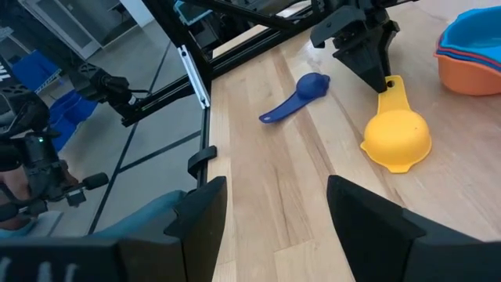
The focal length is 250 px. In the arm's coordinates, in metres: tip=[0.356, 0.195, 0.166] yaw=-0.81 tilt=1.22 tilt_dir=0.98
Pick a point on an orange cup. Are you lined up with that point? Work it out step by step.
Orange cup: pixel (468, 77)
Where the gripper would land if lowered vertically: below the picture
Error right in the picture ≈ 0.158 m
Error up in the picture ≈ 0.164 m
Picture right, in the arm's axes = (cos(yaw), sin(yaw)) = (cos(-0.81), sin(-0.81)) = (0.689, -0.724)
Picture up, in the arm's axes = (-sin(yaw), cos(yaw)) = (0.724, 0.689)
Move = error right × picture right + error up × picture up = 0.158 × (0.689, -0.724) + 0.164 × (0.724, 0.689) = (0.228, -0.001) m
Goal = tip + move = (0.356, 0.195) + (0.228, -0.001) = (0.584, 0.194) m
Distance to move = √(0.228² + (-0.001)²) = 0.228 m
Lined up (within 0.02 m)? 0.228 ≥ 0.02, so no
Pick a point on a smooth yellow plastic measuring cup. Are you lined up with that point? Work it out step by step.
Smooth yellow plastic measuring cup: pixel (395, 145)
Where the gripper would land if lowered vertically: below the picture
Error right in the picture ≈ 0.067 m
Error up in the picture ≈ 0.108 m
Picture right, in the arm's axes = (cos(yaw), sin(yaw)) = (cos(-0.81), sin(-0.81)) = (0.689, -0.724)
Picture up, in the arm's axes = (-sin(yaw), cos(yaw)) = (0.724, 0.689)
Move = error right × picture right + error up × picture up = 0.067 × (0.689, -0.724) + 0.108 × (0.724, 0.689) = (0.124, 0.026) m
Goal = tip + move = (0.356, 0.195) + (0.124, 0.026) = (0.480, 0.221) m
Distance to move = √(0.124² + 0.026²) = 0.127 m
Lined up (within 0.02 m)? 0.127 ≥ 0.02, so no
